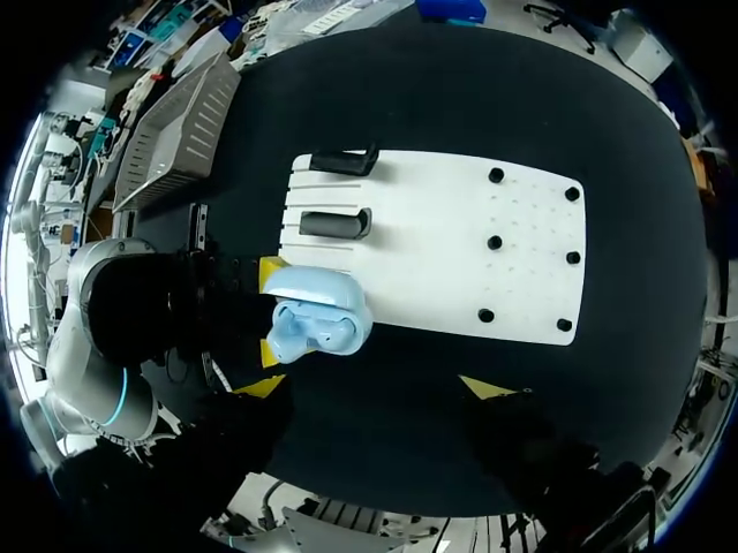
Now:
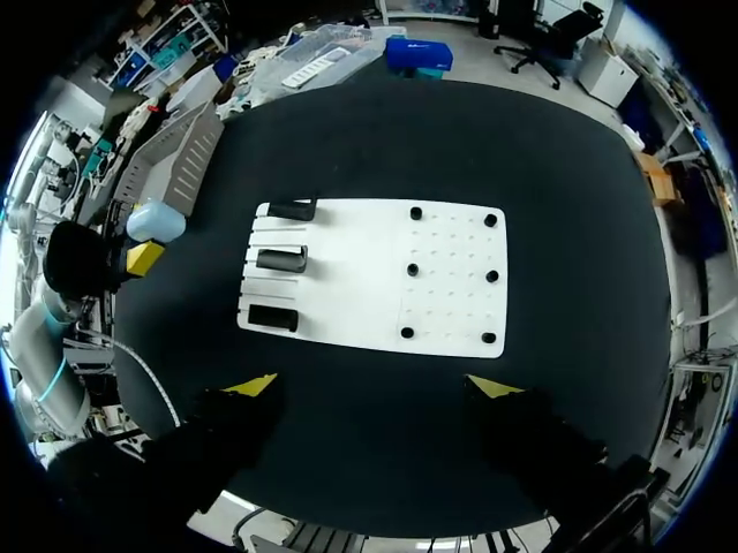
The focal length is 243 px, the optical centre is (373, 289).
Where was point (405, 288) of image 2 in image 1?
[484, 263]
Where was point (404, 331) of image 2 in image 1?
[483, 313]
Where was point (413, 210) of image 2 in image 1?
[493, 171]
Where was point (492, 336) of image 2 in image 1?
[568, 324]
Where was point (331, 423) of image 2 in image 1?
[390, 410]
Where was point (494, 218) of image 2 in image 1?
[576, 191]
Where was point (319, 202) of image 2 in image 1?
[381, 153]
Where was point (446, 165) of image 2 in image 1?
[520, 123]
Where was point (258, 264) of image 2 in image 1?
[302, 230]
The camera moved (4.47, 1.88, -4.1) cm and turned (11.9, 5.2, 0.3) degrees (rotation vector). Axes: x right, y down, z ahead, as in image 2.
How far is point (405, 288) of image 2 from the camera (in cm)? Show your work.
In image 1: (484, 263)
Lens distortion: too large to triangulate
Depth: about 23.6 cm
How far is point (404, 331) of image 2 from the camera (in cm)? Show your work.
In image 1: (483, 313)
Lens distortion: too large to triangulate
Depth: about 22.4 cm
